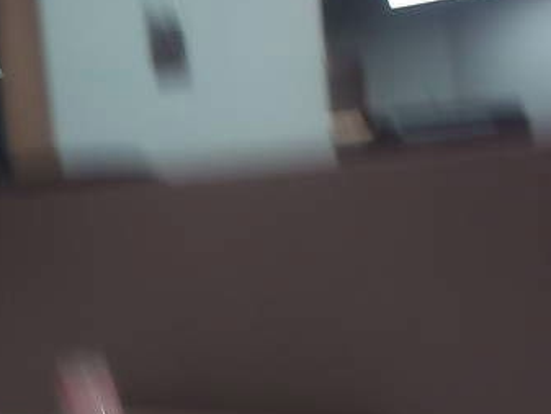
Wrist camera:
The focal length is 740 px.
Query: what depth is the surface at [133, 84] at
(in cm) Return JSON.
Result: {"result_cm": 128.6}
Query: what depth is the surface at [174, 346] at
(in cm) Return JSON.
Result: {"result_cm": 87.2}
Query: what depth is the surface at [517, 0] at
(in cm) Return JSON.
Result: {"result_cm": 345.7}
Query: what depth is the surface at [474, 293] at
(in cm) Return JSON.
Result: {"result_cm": 77.8}
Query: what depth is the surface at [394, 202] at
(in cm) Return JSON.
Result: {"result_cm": 78.9}
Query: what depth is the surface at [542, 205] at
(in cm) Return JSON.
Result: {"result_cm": 75.4}
